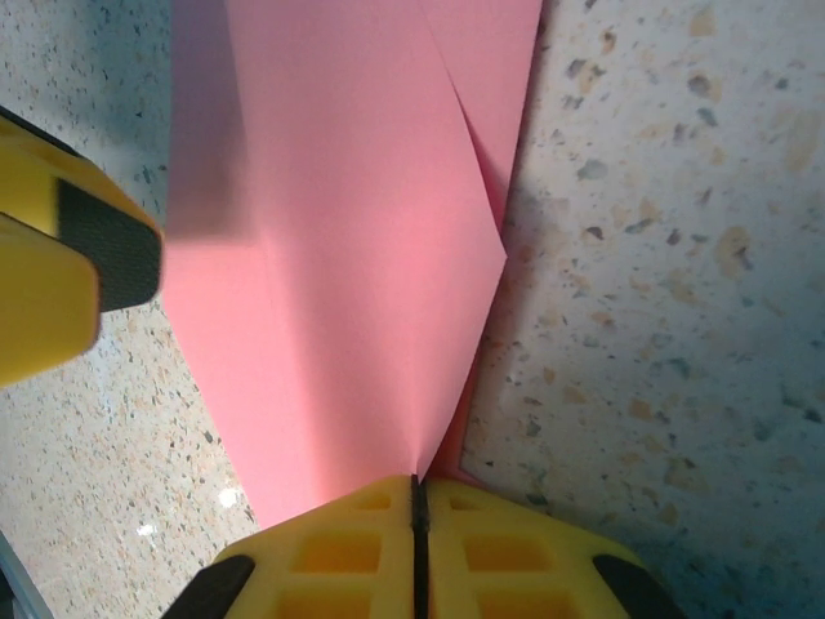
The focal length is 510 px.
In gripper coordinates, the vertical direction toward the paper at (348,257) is up.
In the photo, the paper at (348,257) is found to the left of the gripper.
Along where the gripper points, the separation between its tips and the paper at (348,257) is 22 millimetres.
